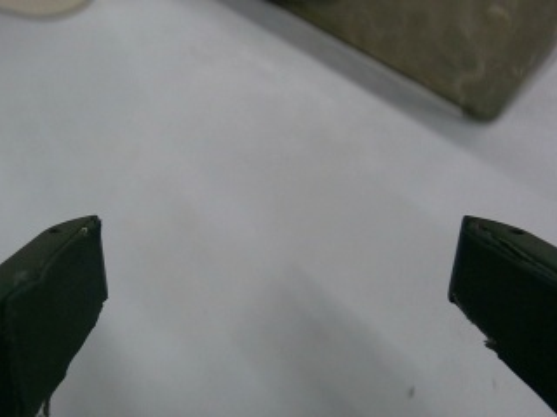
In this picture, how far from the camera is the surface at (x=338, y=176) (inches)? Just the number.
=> 6.8
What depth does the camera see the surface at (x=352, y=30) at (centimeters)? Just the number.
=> 20.6
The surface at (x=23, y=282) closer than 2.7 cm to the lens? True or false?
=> False
